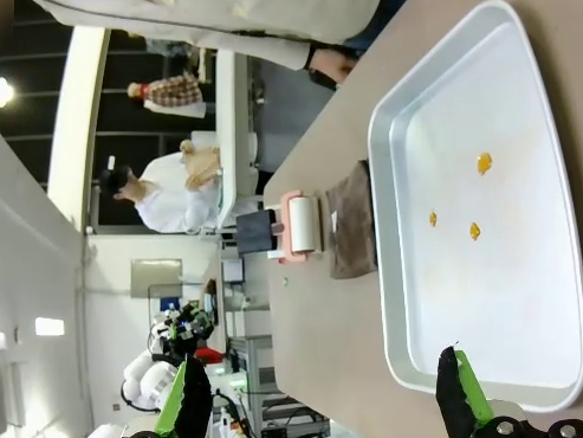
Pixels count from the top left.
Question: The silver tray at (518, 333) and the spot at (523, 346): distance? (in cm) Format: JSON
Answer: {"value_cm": 1.3}

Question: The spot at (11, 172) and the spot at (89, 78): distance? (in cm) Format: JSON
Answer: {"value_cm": 305.2}

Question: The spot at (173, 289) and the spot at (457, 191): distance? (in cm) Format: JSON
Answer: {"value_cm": 583.8}

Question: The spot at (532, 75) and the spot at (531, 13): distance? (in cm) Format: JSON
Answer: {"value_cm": 5.9}

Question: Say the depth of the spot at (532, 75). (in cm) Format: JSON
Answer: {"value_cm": 31.5}

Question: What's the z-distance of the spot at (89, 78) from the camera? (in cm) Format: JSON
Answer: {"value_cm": 568.6}

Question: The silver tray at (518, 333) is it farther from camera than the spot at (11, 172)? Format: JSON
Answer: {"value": false}

